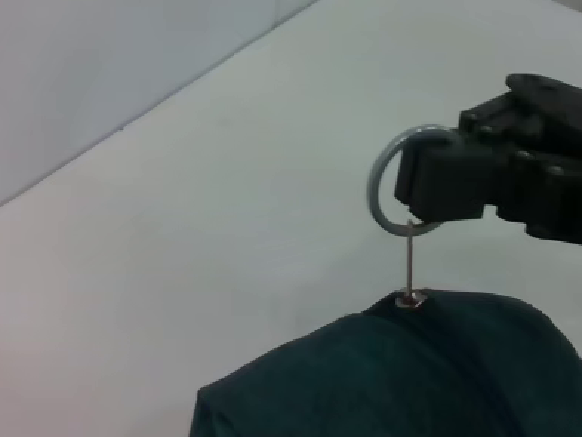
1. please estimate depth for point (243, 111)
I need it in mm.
I'd estimate 585 millimeters.
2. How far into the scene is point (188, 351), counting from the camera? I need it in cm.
The camera is 44.0 centimeters from point (188, 351).
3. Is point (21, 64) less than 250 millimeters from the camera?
No
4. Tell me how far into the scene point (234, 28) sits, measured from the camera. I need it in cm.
Its depth is about 61.3 centimeters.
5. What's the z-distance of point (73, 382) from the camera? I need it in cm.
Its depth is about 42.0 centimeters.
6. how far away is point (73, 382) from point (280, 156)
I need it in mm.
Approximately 199 millimeters.
